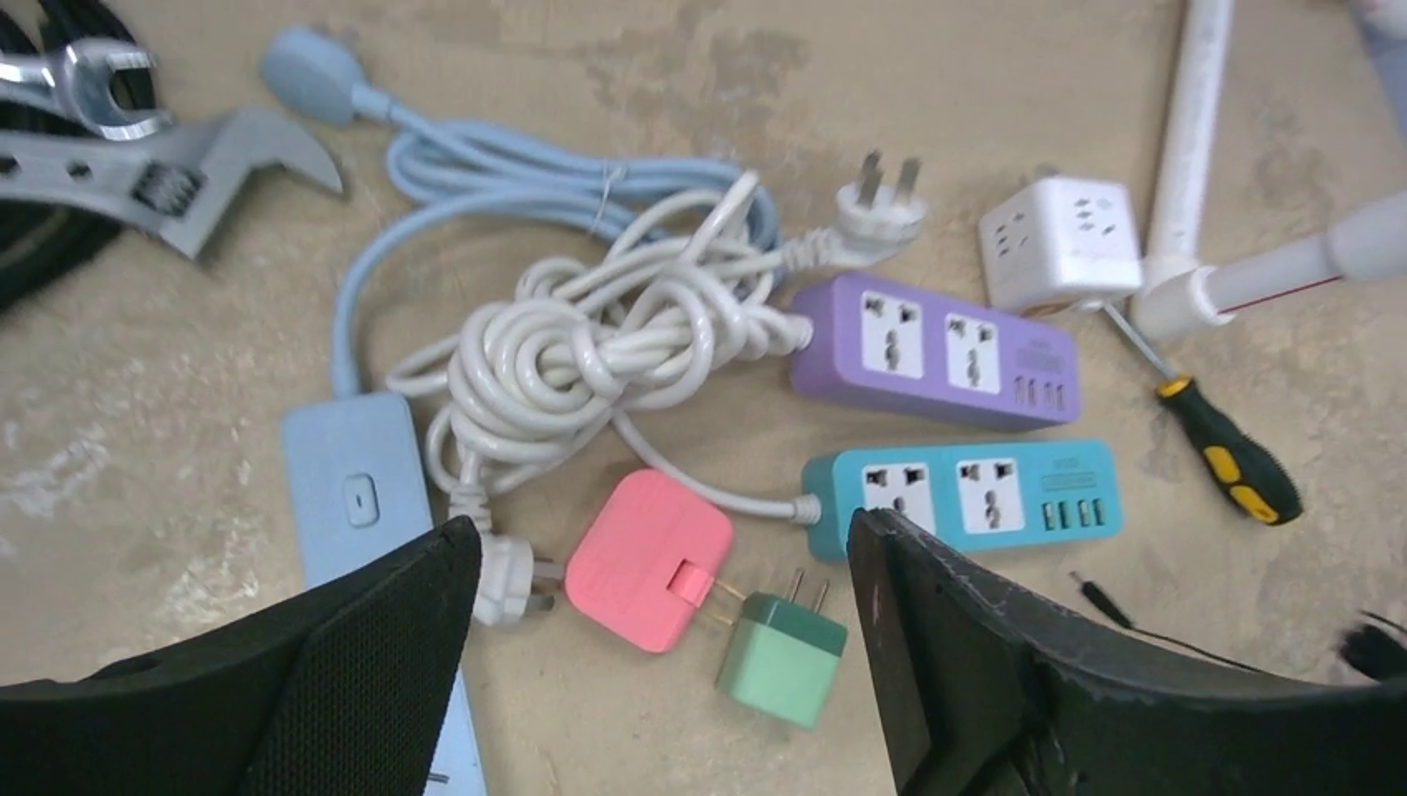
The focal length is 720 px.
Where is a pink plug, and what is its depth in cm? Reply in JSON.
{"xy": [652, 554], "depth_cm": 29.1}
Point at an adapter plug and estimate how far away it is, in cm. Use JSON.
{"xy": [788, 642], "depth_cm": 29.1}
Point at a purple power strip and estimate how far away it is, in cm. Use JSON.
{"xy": [916, 352], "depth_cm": 30.7}
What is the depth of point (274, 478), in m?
0.269
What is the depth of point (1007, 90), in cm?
42.8
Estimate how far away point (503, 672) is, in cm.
28.0
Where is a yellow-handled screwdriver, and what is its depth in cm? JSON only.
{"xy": [1248, 473], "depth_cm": 39.5}
